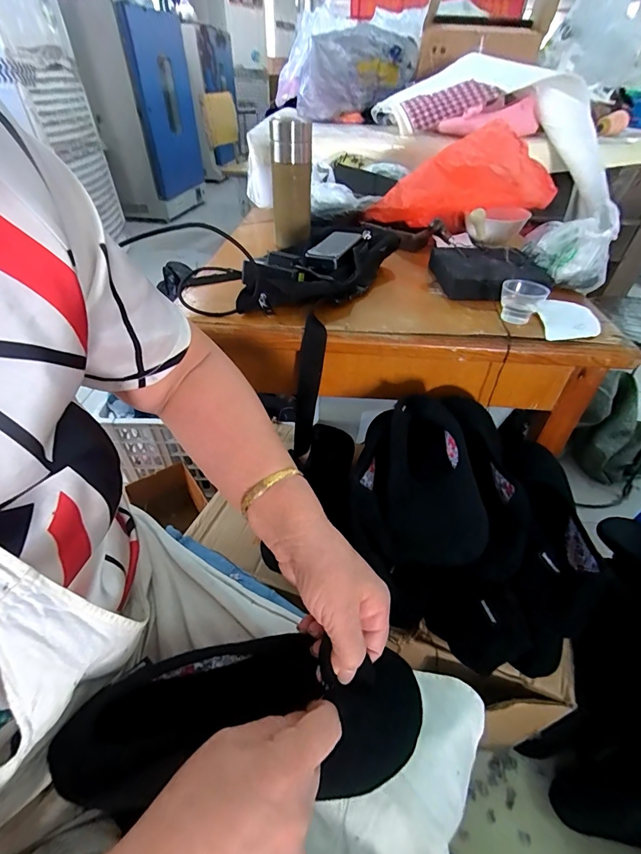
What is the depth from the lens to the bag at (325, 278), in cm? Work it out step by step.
Edges: (242, 270), (397, 248)
Actual span across the view ≈ 23.7 cm
Apparent span = √((397 - 242)² + (270 - 248)²) = 157 px
Focal length ≈ 390 px
Distance from the camera = focal length · actual span / apparent span = 390 · 23.7 / 157 = 58.9 cm
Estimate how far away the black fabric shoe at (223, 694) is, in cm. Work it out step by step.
Edges: (48, 752), (422, 703)
Actual span across the view ≈ 27.5 cm
Apparent span = √((422 - 48)² + (752 - 703)²) = 377 px
Distance from the camera = focal length · actual span / apparent span = 390 · 27.5 / 377 = 28.4 cm
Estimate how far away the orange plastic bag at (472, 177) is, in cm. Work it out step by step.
Edges: (366, 220), (524, 142)
Actual span across the view ≈ 31.8 cm
Apparent span = √((524 - 366)² + (220 - 142)²) = 176 px
Distance from the camera = focal length · actual span / apparent span = 390 · 31.8 / 176 = 70.5 cm
